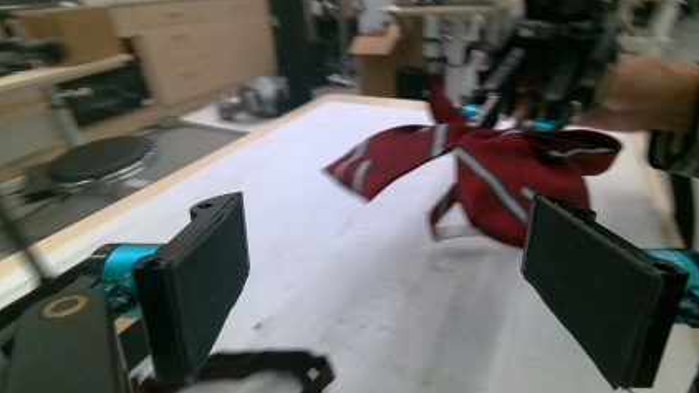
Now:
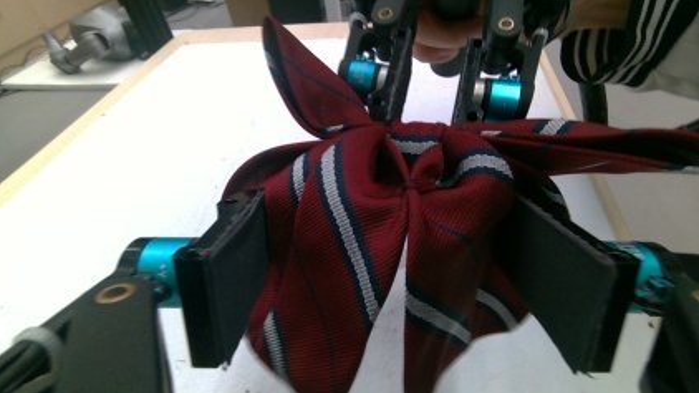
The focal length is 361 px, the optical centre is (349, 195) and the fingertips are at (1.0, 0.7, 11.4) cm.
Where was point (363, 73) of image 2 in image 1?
[469, 110]
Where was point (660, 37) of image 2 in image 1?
out of view
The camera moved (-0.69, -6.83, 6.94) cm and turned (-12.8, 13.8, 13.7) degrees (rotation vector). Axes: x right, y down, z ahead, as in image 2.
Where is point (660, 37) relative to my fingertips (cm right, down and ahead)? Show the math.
Same point in image 1: out of view, so can't triangulate
Depth ≈ 19.3 cm
Right of the camera ≈ 16.8 cm
Down from the camera ≈ -8.6 cm
From the fingertips = (right, down, depth) − fingertips = (16.8, -8.6, 19.3) − (1.0, 0.7, 11.4) = (15.8, -9.3, 7.9) cm
Would the fingertips close on that exact spot? no
